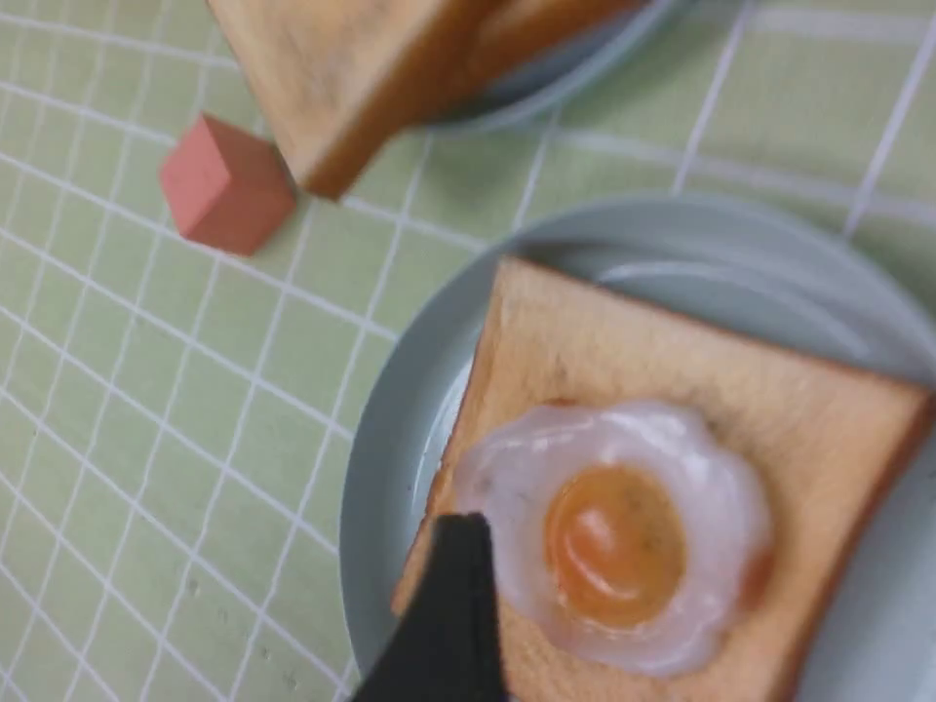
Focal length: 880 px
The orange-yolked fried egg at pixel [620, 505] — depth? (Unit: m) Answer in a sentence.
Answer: The distance between the lens and the orange-yolked fried egg at pixel [620, 505] is 0.227 m.
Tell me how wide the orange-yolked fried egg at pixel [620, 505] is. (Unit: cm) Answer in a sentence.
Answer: To grasp the orange-yolked fried egg at pixel [620, 505], the gripper must open about 7.5 cm.
